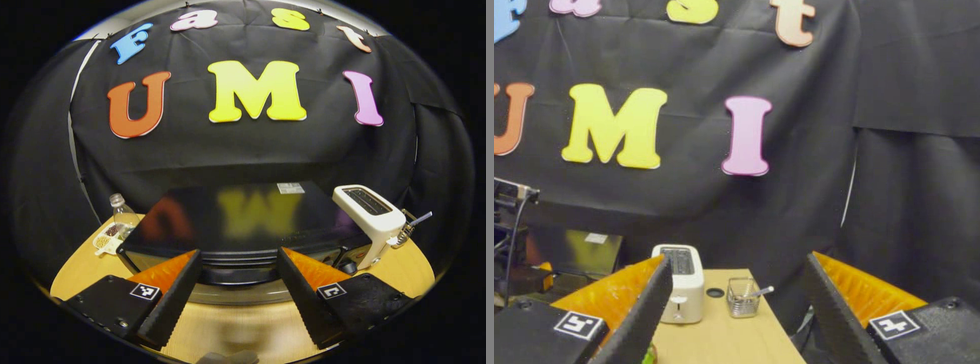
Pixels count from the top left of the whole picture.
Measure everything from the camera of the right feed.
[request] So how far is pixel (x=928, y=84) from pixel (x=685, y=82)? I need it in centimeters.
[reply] Approximately 84.0 centimeters
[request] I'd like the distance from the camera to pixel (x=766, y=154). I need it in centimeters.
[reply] Approximately 94.7 centimeters
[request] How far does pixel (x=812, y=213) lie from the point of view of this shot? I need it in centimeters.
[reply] Approximately 103.0 centimeters
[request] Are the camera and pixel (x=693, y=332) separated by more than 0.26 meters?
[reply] Yes
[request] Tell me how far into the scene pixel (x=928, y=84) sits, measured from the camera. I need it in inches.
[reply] Approximately 26.1 inches
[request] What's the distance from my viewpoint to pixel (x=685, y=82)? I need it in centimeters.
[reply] Approximately 83.9 centimeters
